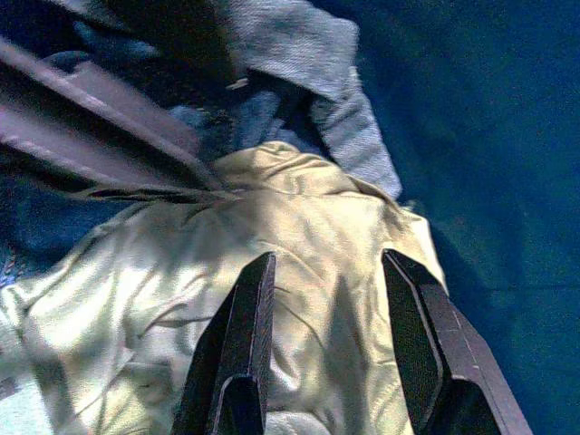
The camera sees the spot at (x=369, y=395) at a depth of 120 millimetres.
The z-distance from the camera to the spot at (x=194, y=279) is 123 millimetres.
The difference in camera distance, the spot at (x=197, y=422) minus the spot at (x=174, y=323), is -52 millimetres.
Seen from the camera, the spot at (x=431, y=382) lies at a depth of 73 millimetres.
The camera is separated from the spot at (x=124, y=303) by 119 millimetres.
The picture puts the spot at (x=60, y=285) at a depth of 129 millimetres.
